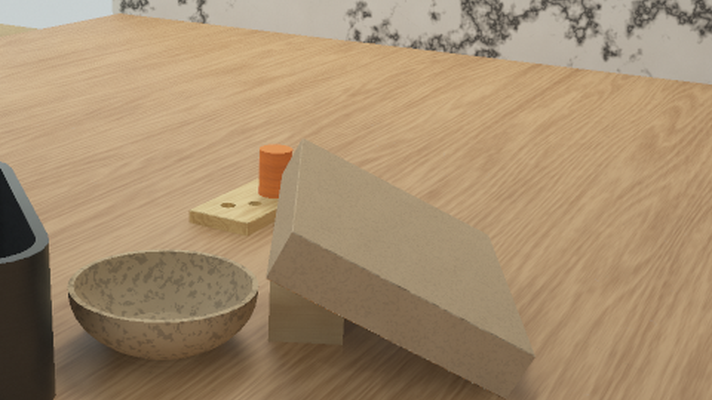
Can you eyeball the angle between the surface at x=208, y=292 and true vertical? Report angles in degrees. 40
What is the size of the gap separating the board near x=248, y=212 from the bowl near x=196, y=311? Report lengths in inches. 4.1
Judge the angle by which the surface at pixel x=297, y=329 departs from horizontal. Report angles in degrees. 90
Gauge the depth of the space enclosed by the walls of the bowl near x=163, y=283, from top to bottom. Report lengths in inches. 1.0
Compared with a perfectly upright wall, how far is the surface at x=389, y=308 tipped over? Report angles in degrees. 0
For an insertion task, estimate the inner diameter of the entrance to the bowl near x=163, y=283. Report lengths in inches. 3.2
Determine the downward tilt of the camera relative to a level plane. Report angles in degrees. 18
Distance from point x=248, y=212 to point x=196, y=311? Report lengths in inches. 5.5
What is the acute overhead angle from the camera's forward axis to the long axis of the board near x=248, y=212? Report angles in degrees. 25
